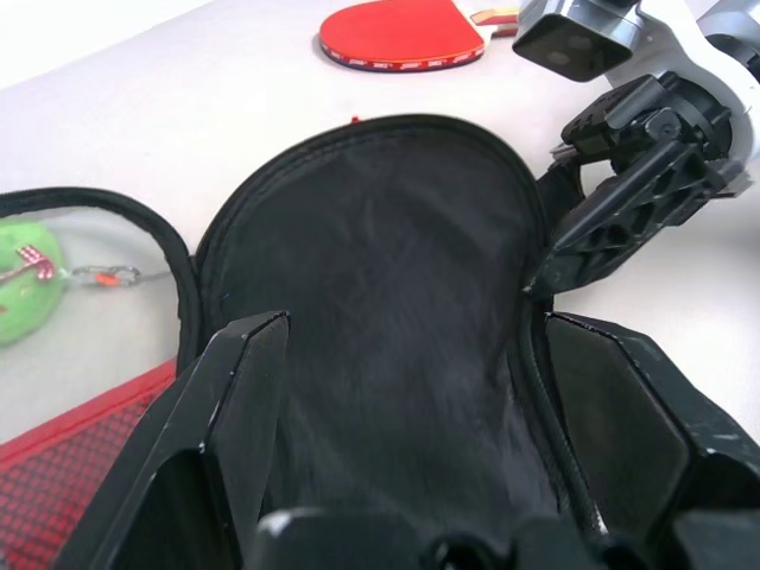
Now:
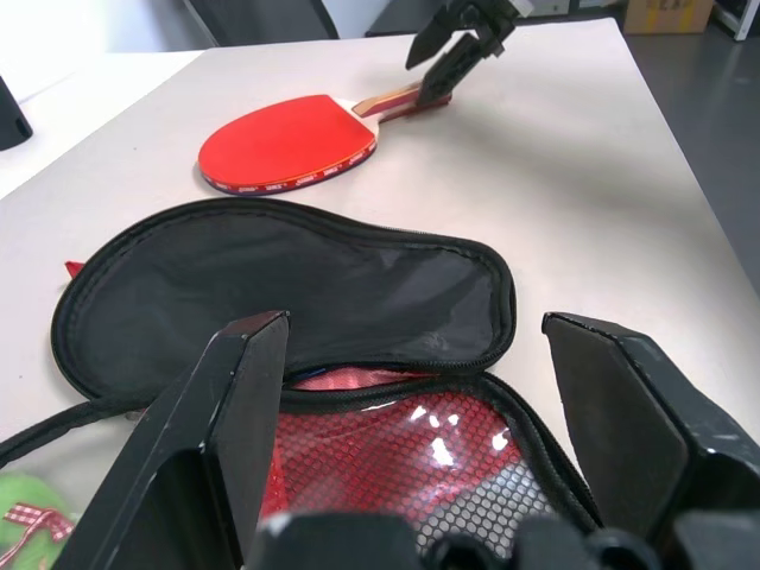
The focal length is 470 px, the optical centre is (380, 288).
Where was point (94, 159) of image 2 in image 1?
[224, 5]
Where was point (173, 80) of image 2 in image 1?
out of view
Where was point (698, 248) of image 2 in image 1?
out of view
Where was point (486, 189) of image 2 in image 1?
hidden
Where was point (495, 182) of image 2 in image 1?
hidden
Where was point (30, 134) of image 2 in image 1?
out of view
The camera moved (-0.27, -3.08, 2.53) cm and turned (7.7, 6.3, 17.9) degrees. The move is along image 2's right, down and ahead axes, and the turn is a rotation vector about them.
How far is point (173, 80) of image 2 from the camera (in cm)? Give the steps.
Same point in image 1: out of view, so can't triangulate
Estimated depth ~ 64.9 cm
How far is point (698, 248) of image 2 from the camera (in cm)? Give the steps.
Same point in image 1: out of view, so can't triangulate
Estimated depth ~ 26.1 cm
